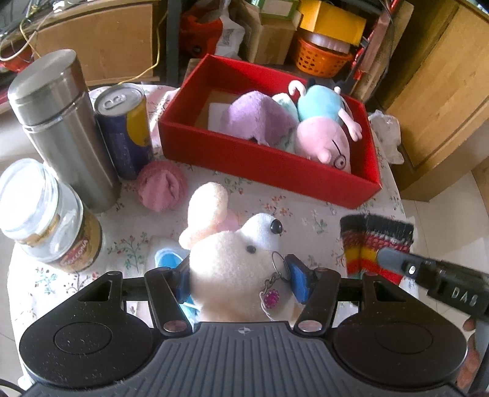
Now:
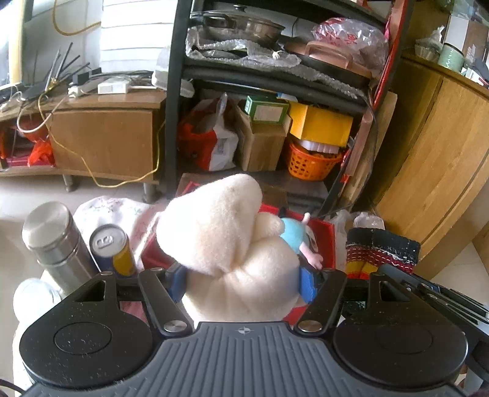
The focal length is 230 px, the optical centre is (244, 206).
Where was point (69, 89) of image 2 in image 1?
[54, 5]
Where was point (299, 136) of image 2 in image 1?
[312, 30]
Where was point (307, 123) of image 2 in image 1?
[319, 18]
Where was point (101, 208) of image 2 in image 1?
hidden
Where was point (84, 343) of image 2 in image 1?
on the gripper
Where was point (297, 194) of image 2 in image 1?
hidden
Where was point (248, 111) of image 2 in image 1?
[255, 4]
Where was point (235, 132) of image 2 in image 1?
[241, 25]
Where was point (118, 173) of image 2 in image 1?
[113, 77]
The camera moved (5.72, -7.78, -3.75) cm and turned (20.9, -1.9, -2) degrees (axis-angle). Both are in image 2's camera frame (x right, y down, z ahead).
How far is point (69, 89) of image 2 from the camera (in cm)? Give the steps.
Match in image 1: (54, 5)
Lens distortion: too large to triangulate
Estimated depth ≈ 51.1 cm
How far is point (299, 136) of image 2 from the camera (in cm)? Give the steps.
Match in image 1: (312, 30)
Lens distortion: too large to triangulate
Estimated depth ≈ 66.9 cm
